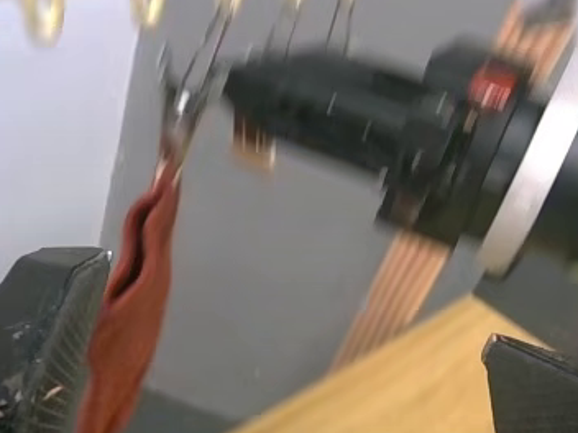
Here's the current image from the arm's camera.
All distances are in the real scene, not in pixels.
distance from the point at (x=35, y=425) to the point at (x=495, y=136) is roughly 17.0 cm
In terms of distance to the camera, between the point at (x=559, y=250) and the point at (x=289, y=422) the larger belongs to the point at (x=289, y=422).
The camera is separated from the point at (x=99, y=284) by 9.5 cm.
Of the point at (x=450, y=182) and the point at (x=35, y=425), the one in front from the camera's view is the point at (x=35, y=425).
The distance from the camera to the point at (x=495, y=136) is 20.2 cm.
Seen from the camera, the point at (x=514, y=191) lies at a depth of 20.3 cm.
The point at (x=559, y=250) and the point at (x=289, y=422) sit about 24.6 cm from each other.
